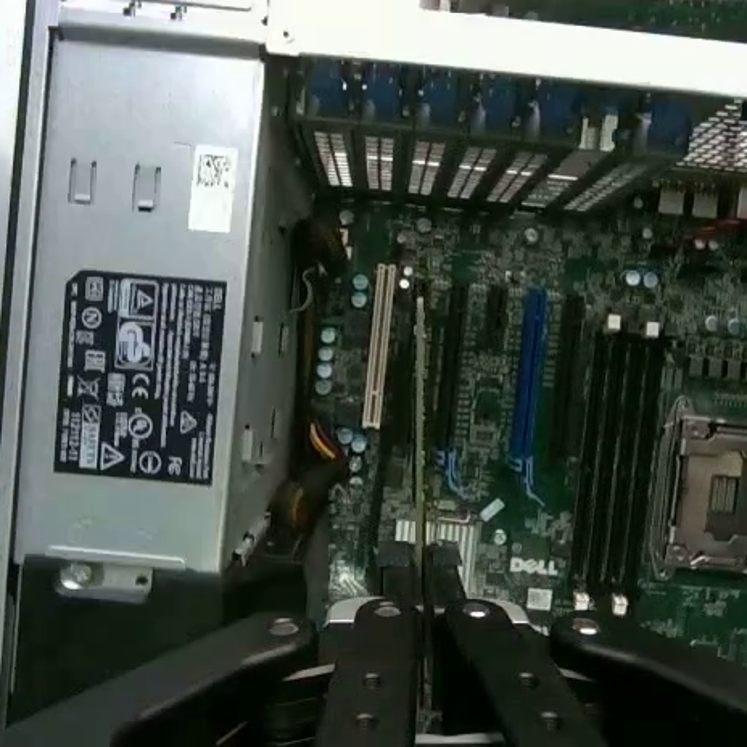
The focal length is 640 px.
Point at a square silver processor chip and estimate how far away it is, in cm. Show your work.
Position in the image: (723, 477)
Opposite edges: (716, 570), (730, 419)
Span in the image = √((730 − 716)² + (570 − 419)²) = 152 px
Actual span ≈ 8.4 cm
Distance = focal length × actual span ÷ span in the image = 640 × 8.4 ÷ 152 = 35.4 cm
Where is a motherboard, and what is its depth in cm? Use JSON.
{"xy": [615, 367], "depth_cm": 34.7}
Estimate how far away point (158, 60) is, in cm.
19.5
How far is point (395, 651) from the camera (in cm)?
9.4
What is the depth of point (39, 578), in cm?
20.0
